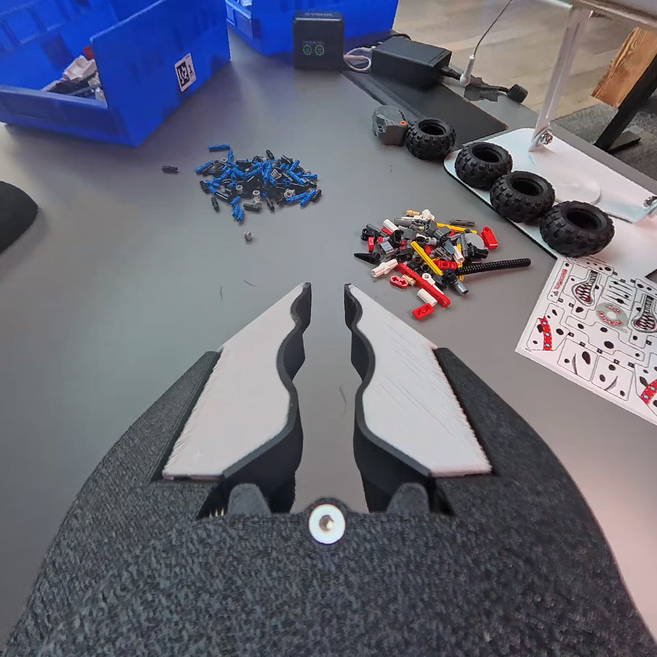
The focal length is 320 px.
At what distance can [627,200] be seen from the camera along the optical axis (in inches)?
12.68

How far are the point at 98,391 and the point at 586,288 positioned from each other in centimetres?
38.5

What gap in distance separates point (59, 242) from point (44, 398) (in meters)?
0.155

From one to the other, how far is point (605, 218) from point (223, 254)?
33.8 cm

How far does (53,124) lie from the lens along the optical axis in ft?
1.153

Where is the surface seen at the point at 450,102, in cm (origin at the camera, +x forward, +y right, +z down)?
(43.7, 17.1, -31.9)

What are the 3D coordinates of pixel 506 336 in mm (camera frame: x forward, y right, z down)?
(246, 138, 6)

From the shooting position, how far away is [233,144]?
0.376 meters

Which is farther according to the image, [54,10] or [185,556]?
[54,10]

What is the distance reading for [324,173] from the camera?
349 millimetres

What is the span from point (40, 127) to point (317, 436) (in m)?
0.480

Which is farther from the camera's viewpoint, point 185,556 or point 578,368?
point 578,368

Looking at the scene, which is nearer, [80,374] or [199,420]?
[199,420]

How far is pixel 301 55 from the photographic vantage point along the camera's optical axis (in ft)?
1.521

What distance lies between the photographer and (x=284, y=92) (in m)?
0.444

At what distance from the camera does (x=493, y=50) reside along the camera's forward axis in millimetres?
2235

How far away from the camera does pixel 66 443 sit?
0.202 meters

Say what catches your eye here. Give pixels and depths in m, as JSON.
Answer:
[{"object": "grey motor block", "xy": [388, 125], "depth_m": 0.360}, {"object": "sticker sheet", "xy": [604, 334], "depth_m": 0.247}, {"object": "stand", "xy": [649, 235], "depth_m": 0.300}, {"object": "counter", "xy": [115, 330], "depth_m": 0.244}]
